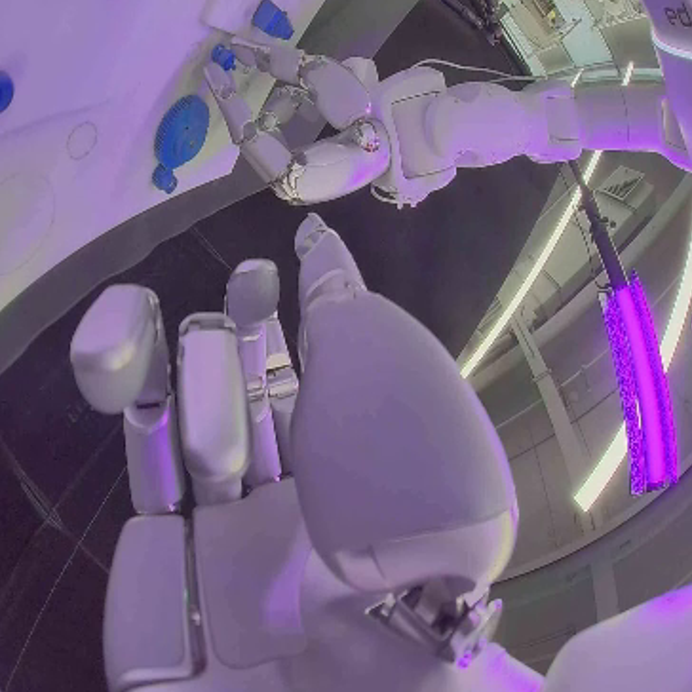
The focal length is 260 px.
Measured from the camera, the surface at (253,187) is 50.0 cm away.
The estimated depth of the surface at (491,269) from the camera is 108.5 cm.
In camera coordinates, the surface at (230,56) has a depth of 14.7 cm.
